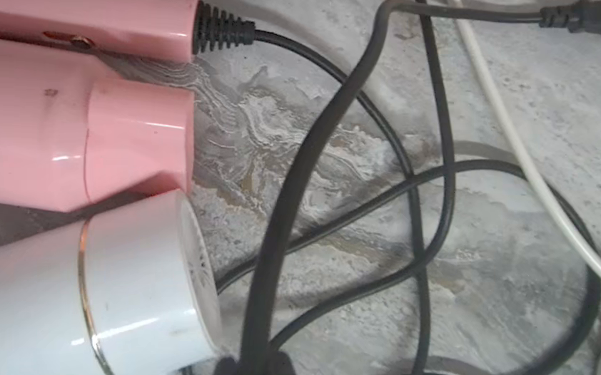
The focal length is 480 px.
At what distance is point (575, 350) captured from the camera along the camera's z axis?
26.7cm

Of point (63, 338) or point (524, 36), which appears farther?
point (524, 36)

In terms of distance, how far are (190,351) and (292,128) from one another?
0.355ft

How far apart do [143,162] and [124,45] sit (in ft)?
0.193

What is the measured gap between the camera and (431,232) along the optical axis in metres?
0.258

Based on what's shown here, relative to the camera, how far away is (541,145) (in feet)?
0.856

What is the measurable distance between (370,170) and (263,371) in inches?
6.65

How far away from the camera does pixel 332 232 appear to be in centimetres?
24.6

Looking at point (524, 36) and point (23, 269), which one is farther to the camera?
point (524, 36)

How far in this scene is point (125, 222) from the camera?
18.8cm

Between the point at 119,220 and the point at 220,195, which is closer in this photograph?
the point at 119,220

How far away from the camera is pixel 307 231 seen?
0.250 metres

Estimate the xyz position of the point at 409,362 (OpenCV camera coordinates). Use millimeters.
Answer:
(52, 79, 262)

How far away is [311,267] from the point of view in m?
0.252

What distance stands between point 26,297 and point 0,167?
0.153 feet

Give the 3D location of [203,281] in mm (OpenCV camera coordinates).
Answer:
(-43, 37, 212)

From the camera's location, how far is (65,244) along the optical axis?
185 mm

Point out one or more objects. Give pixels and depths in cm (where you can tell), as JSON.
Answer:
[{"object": "black cord", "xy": [327, 124]}, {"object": "white blow dryer", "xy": [38, 334], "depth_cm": 17.6}]
